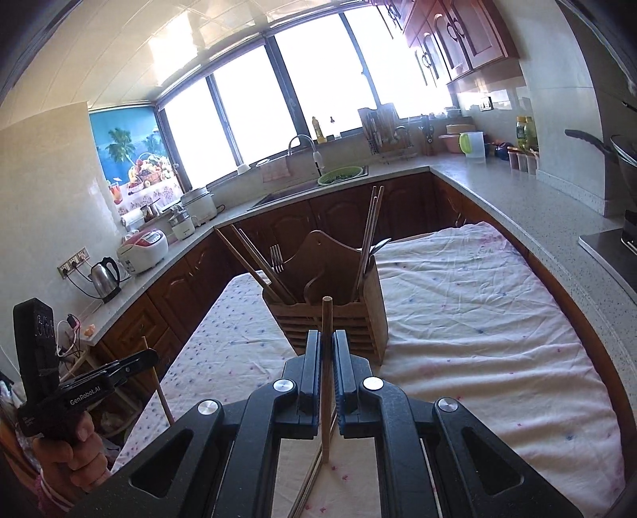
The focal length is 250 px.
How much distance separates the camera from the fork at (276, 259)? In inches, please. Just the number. 14.3
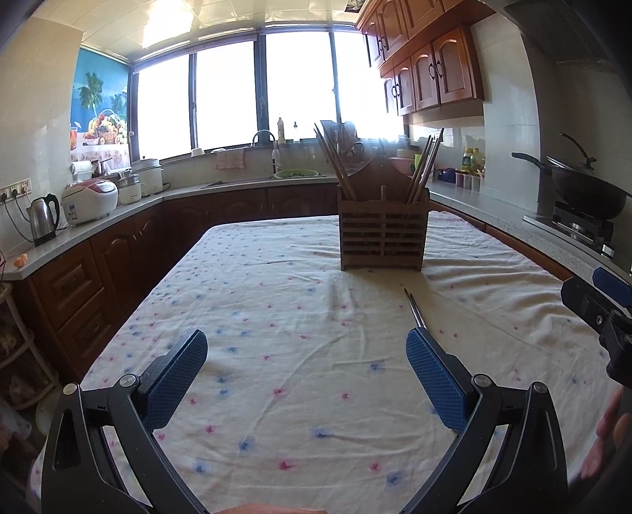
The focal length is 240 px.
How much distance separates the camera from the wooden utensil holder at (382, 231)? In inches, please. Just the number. 14.4
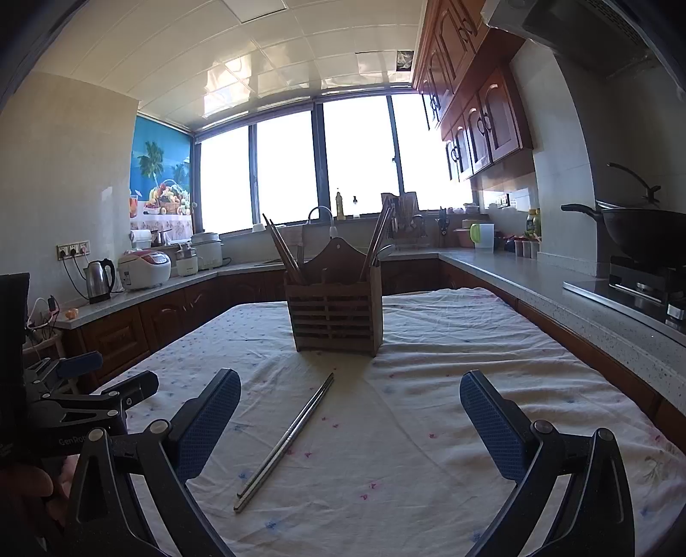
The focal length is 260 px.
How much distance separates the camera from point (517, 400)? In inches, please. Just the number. 9.0
